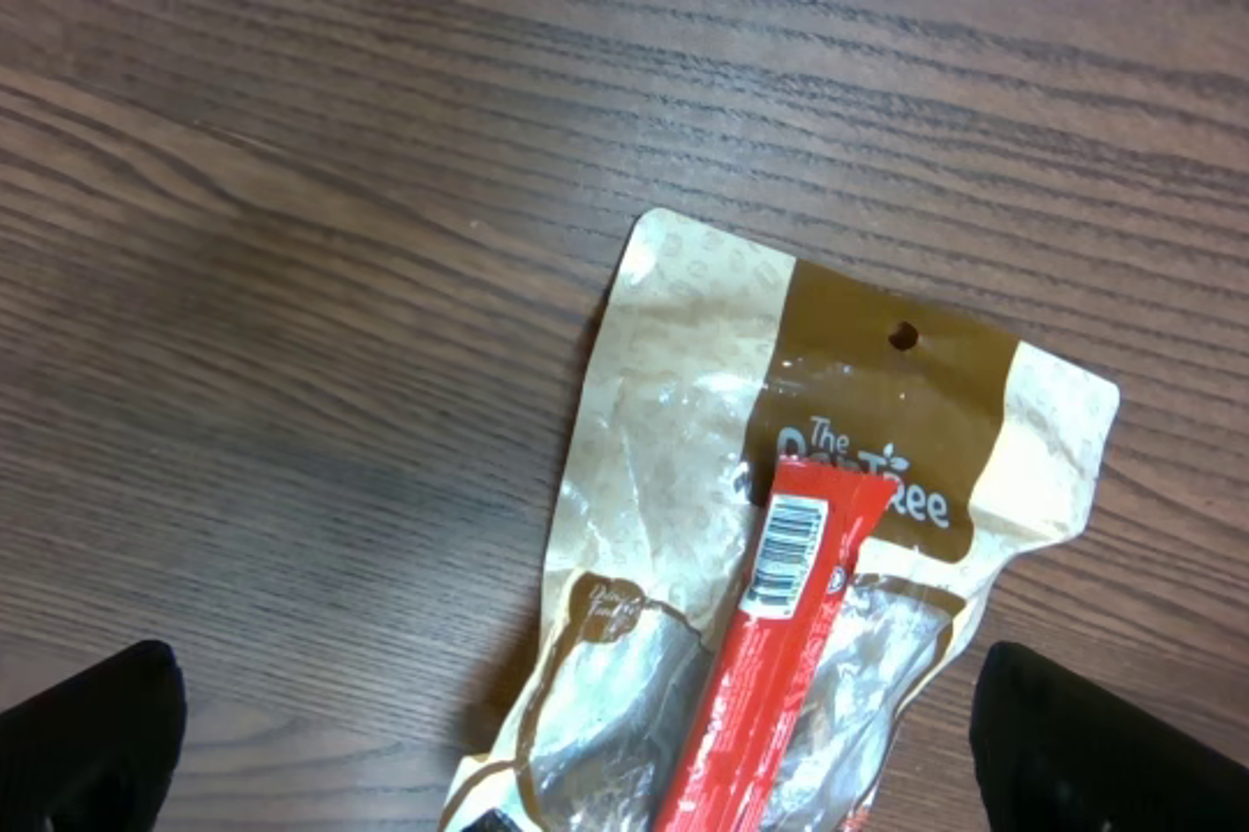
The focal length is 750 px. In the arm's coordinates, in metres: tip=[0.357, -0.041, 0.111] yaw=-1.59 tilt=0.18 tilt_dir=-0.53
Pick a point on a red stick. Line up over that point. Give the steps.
Red stick: pixel (829, 500)
Going straight down, the gripper lands at: (528, 411)
Gap right in the picture ≈ 0.075 m
Gap up in the picture ≈ -0.015 m
Picture right, in the arm's axes = (cos(yaw), sin(yaw)) = (cos(-1.59), sin(-1.59)) = (-0.019, -1.000)
Picture up, in the arm's axes = (-sin(yaw), cos(yaw)) = (1.000, -0.019)
Move = gap right × picture right + gap up × picture up = 0.075 × (-0.019, -1.000) + (-0.015) × (1.000, -0.019) = (-0.016, -0.075) m
Goal = tip + move = (0.357, -0.041) + (-0.016, -0.075) = (0.341, -0.116) m
Length of the move = √((-0.016)² + (-0.075)²) = 0.077 m
Lined up already (within 0.02 m)? 0.077 ≥ 0.02, so no
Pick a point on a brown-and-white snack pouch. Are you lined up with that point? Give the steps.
Brown-and-white snack pouch: pixel (762, 359)
Going straight down, the gripper lands at: (528, 411)
Gap right in the picture ≈ 0.062 m
Gap up in the picture ≈ 0.017 m
Picture right, in the arm's axes = (cos(yaw), sin(yaw)) = (cos(-1.59), sin(-1.59)) = (-0.019, -1.000)
Picture up, in the arm's axes = (-sin(yaw), cos(yaw)) = (1.000, -0.019)
Move = gap right × picture right + gap up × picture up = 0.062 × (-0.019, -1.000) + 0.017 × (1.000, -0.019) = (0.016, -0.062) m
Goal = tip + move = (0.357, -0.041) + (0.016, -0.062) = (0.373, -0.103) m
Length of the move = √(0.016² + (-0.062)²) = 0.064 m
Lined up (within 0.02 m)? 0.064 ≥ 0.02, so no
